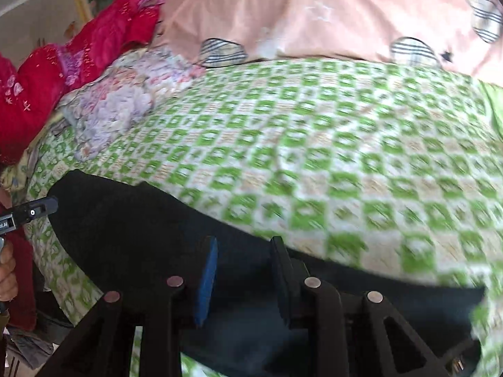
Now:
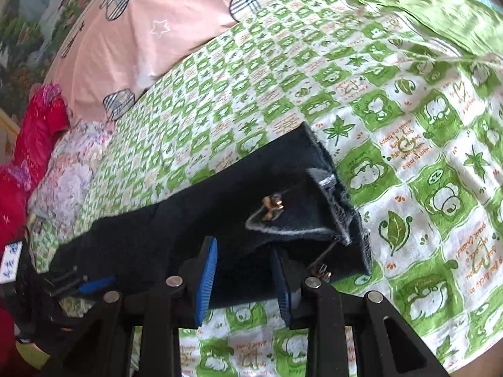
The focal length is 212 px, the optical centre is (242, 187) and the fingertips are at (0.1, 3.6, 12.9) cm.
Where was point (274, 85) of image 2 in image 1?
[431, 176]
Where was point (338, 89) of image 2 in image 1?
[485, 238]
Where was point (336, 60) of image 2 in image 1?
[485, 198]
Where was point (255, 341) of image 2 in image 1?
out of view
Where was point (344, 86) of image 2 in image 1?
[489, 237]
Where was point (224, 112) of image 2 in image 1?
[373, 164]
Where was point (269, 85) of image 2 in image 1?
[425, 171]
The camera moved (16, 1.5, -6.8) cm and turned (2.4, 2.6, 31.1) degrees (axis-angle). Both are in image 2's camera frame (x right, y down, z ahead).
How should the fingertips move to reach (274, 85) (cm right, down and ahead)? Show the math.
Same point in image 1: (431, 176)
Lens distortion: too large to triangulate
Depth ≈ 28.3 cm
Right of the camera ≈ 4.7 cm
Down from the camera ≈ -15.1 cm
Offset = (right, down, depth) − fingertips = (4.7, -15.1, 28.3) − (0.1, 3.6, 12.9) = (4.6, -18.7, 15.4) cm
Between the fingers? no
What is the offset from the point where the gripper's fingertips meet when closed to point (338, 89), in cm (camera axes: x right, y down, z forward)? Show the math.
Same point in image 1: (485, 238)
Lens distortion: too large to triangulate
Depth ≈ 18.8 cm
Right of the camera ≈ 10.0 cm
Down from the camera ≈ -10.2 cm
Offset = (right, down, depth) − fingertips = (10.0, -10.2, 18.8) − (0.1, 3.6, 12.9) = (9.9, -13.8, 5.9) cm
Between the fingers? no
